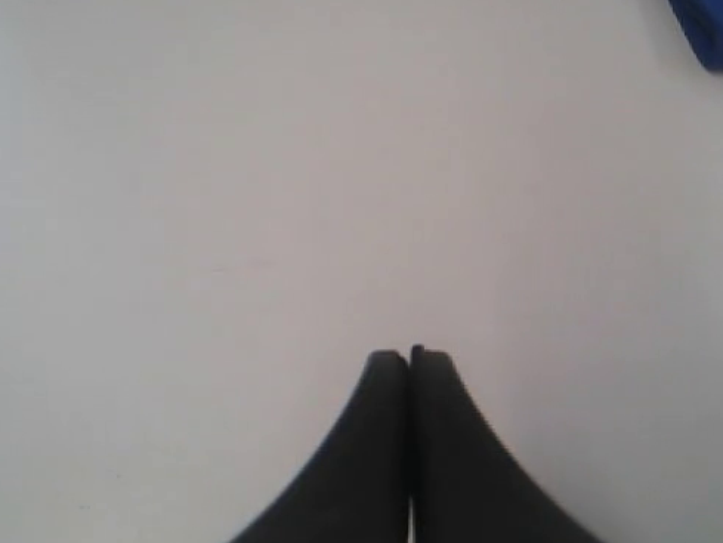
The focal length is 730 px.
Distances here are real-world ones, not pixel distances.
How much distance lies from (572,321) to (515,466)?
0.586ft

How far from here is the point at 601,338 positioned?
247 mm

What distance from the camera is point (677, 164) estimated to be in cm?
29.6

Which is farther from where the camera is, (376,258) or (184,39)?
(184,39)

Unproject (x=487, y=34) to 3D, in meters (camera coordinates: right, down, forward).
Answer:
(0.064, -0.121, 0.362)

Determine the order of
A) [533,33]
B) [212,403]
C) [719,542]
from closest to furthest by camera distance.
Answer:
[719,542] → [212,403] → [533,33]

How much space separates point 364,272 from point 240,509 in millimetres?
92

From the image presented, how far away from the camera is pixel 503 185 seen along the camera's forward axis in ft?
0.967

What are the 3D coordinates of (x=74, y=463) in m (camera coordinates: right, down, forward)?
(-0.087, 0.058, 0.233)

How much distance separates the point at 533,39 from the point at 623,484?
0.749ft

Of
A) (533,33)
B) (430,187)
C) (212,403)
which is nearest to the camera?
(212,403)

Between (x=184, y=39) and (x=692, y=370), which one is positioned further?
(x=184, y=39)

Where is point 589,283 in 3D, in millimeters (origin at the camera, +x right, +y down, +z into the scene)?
(82, 4, 261)

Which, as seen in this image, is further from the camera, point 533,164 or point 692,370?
point 533,164

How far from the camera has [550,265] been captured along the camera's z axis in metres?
0.267

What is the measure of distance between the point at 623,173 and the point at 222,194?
16.6cm

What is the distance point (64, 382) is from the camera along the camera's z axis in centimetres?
25.1

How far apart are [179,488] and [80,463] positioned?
0.033 meters

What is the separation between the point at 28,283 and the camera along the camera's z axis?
0.914ft

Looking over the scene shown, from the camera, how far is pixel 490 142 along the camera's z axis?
12.27 inches

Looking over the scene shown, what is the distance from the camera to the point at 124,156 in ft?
1.051

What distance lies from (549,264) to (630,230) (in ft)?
0.123

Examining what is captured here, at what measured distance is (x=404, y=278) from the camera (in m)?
0.268
